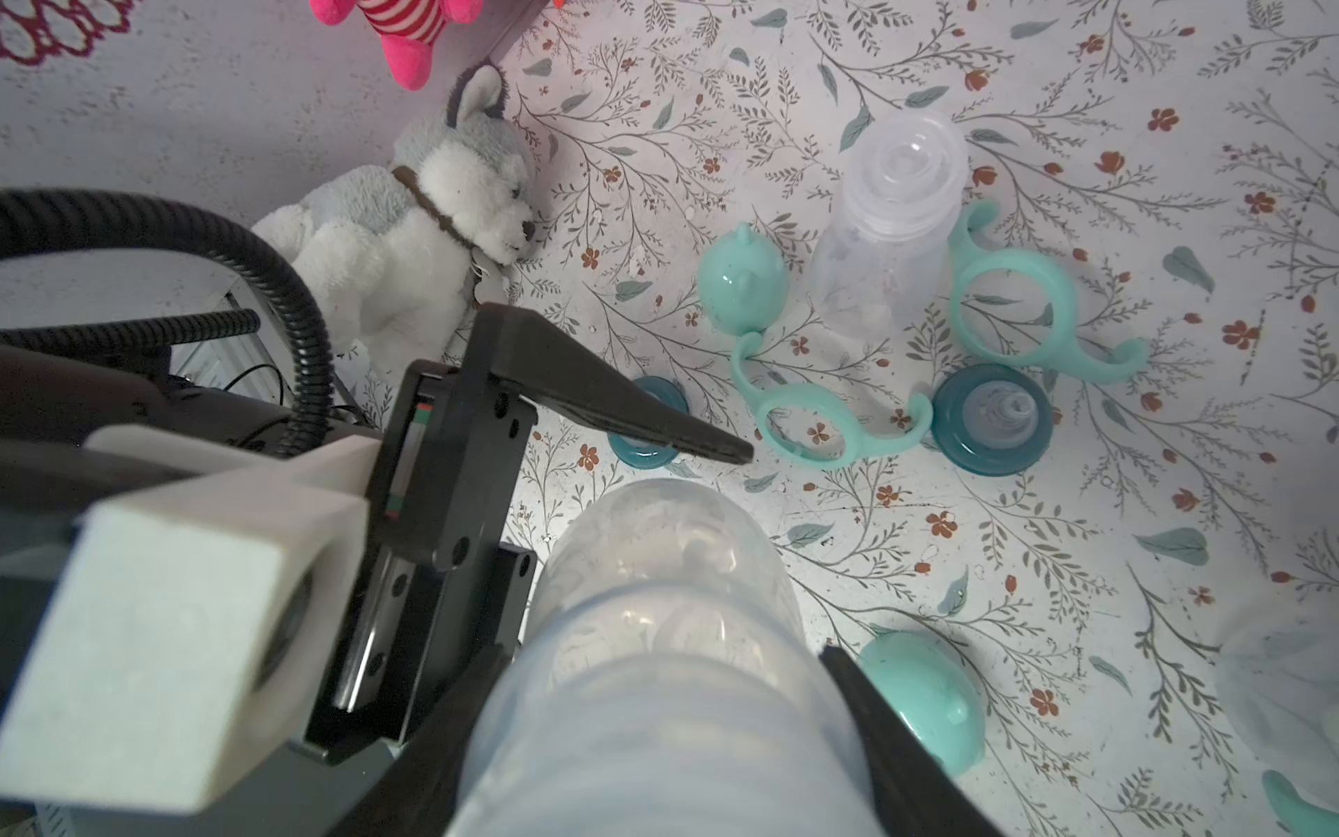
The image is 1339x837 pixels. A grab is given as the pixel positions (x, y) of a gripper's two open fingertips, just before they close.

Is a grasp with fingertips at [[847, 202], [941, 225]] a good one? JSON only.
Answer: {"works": false, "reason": "too_narrow"}

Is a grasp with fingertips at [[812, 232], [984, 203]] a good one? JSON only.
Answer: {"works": true}

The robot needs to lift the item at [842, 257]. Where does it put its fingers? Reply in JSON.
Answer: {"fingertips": [[815, 196], [979, 231]]}

